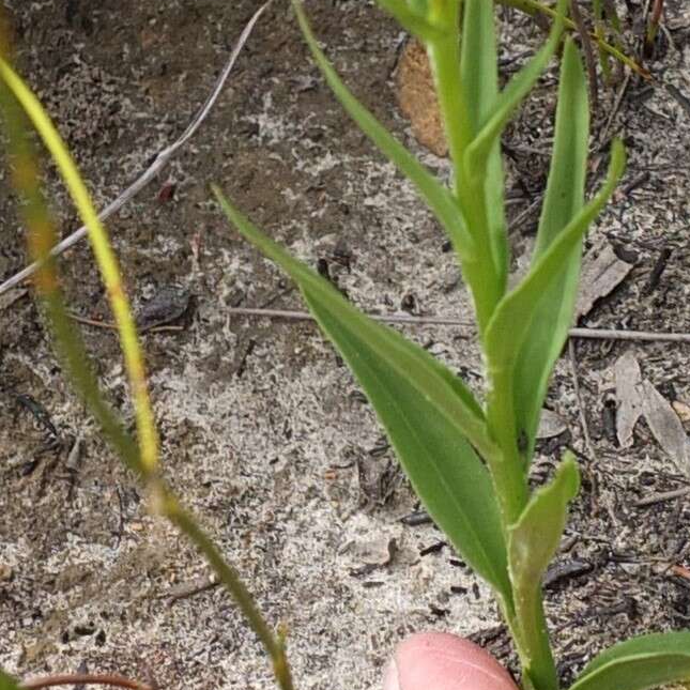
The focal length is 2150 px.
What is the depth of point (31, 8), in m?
0.324
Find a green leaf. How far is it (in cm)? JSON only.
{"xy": [550, 226], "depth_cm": 21.9}
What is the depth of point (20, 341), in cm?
29.8
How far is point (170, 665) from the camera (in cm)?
27.5
